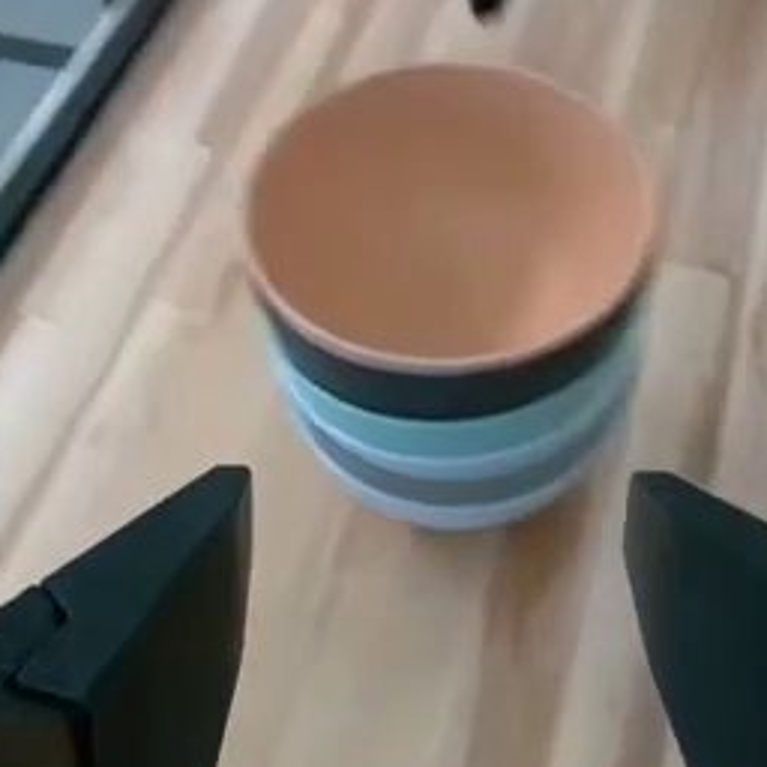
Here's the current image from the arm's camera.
Query: Grasp planning: width of the top bowl located at (x=453, y=196)? [millimetres] Reply in plain English.
Result: The top bowl located at (x=453, y=196) is approximately 139 mm in width.
